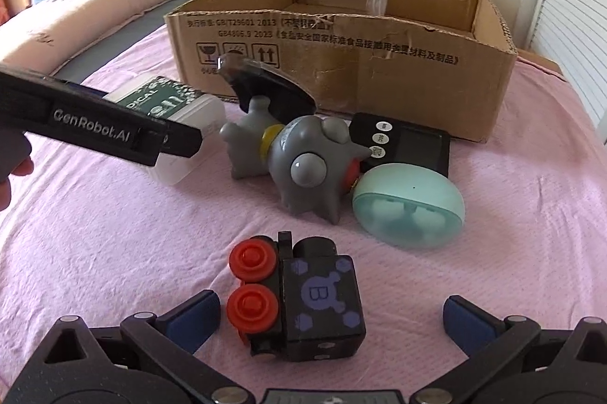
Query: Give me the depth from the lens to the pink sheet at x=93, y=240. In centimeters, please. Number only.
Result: 17.0
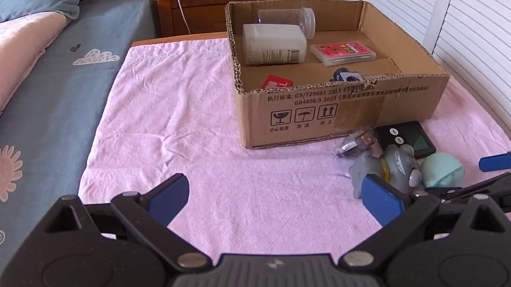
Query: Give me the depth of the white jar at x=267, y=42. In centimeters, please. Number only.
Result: 36.7
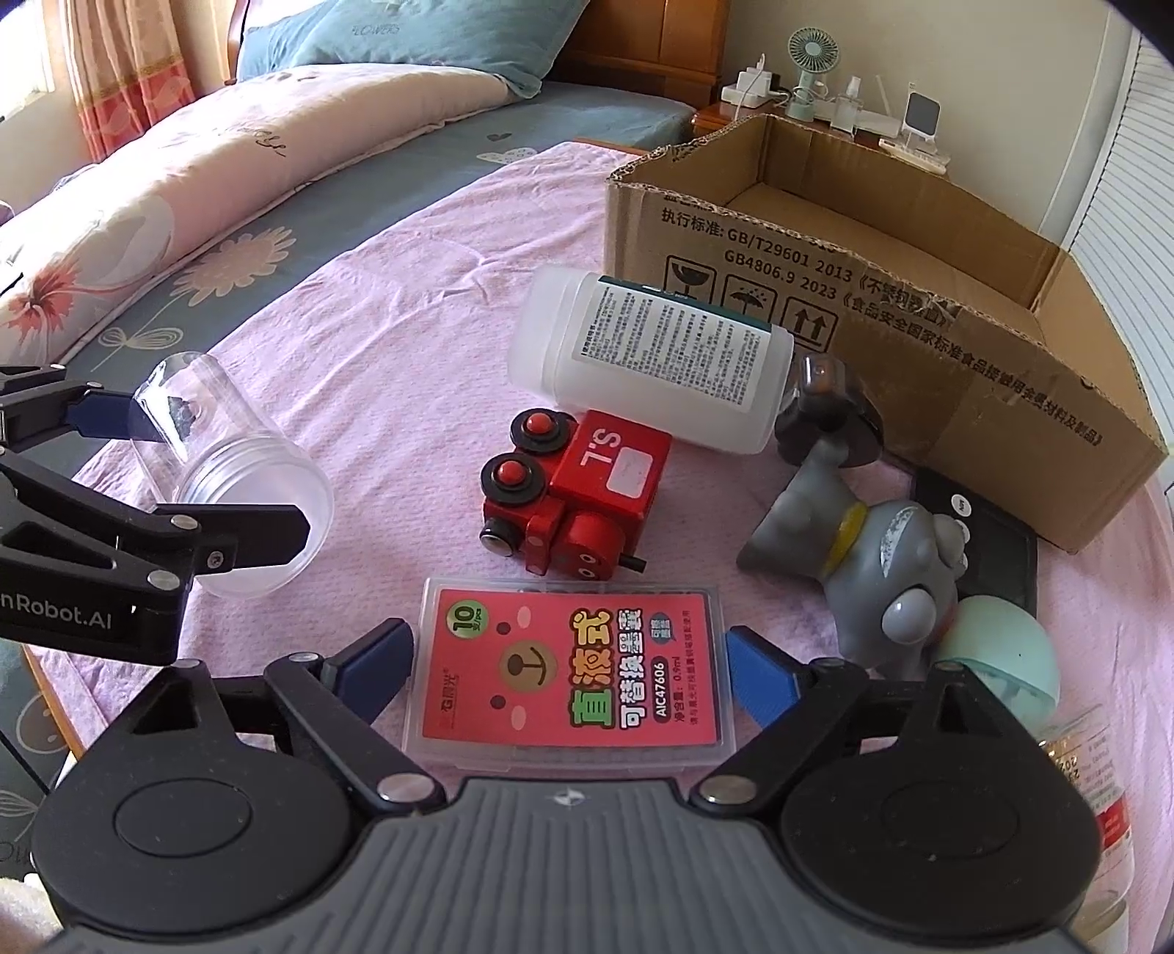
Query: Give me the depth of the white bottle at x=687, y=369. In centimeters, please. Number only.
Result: 15.1
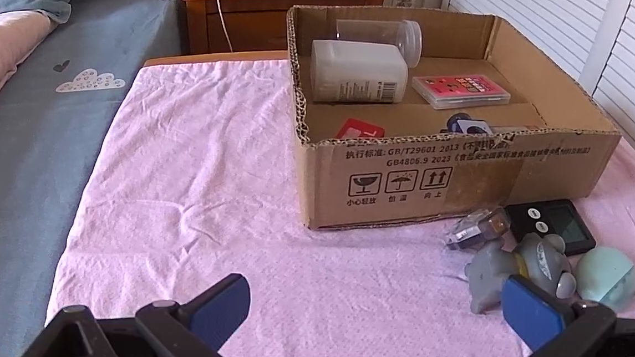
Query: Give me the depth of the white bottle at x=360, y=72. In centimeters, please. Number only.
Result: 35.3
